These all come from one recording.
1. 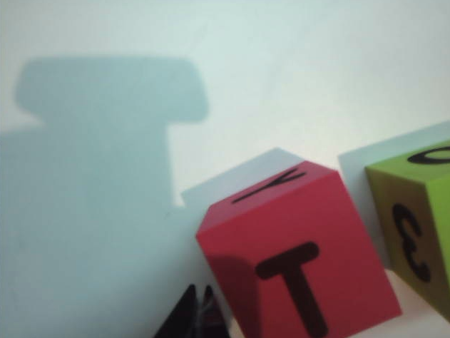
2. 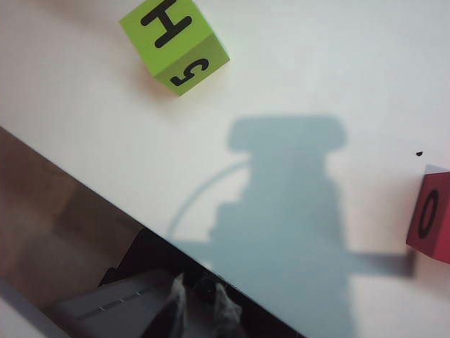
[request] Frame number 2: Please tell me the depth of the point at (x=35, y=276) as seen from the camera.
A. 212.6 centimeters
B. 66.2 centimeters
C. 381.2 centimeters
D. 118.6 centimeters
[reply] D
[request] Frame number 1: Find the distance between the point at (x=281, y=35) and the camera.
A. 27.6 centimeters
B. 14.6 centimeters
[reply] B
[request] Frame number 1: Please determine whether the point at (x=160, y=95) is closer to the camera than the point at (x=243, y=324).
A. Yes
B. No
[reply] B
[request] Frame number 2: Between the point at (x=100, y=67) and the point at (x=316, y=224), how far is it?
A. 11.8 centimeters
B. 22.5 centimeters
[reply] B
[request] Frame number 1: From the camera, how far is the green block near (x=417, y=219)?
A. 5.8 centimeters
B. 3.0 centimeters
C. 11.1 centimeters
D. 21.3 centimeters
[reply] C
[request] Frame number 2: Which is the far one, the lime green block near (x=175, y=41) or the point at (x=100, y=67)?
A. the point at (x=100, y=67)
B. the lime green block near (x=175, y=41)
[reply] A
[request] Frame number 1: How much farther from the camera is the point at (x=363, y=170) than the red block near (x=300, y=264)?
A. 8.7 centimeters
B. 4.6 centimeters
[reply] B
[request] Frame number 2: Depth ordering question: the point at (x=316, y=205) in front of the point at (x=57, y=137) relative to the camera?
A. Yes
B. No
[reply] A
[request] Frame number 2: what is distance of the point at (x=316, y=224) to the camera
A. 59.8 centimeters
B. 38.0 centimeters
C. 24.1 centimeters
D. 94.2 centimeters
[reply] C
